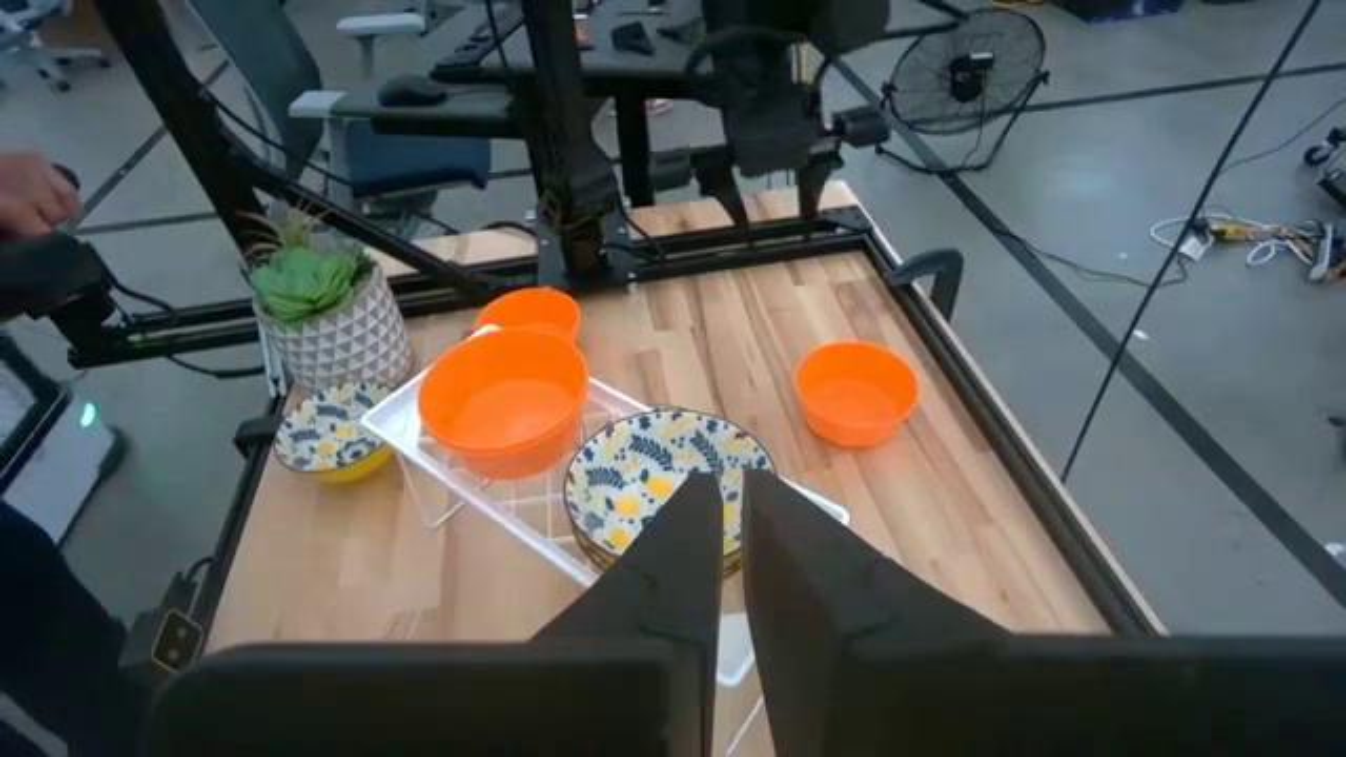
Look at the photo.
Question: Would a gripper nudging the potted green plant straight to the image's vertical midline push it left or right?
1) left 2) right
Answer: 2) right

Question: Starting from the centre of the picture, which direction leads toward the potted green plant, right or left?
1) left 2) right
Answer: 1) left

